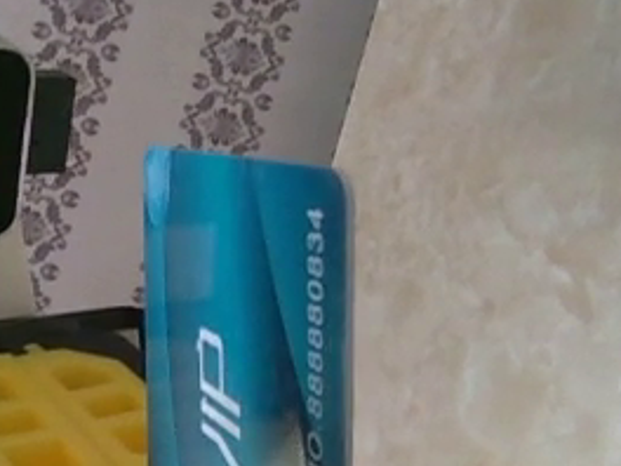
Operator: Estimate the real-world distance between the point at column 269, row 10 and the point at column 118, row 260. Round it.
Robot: 24 centimetres.
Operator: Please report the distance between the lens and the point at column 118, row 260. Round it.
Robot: 73 centimetres.
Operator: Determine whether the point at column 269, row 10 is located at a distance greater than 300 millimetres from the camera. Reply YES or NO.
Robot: YES.
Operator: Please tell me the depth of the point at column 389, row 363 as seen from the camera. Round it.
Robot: 56 centimetres.
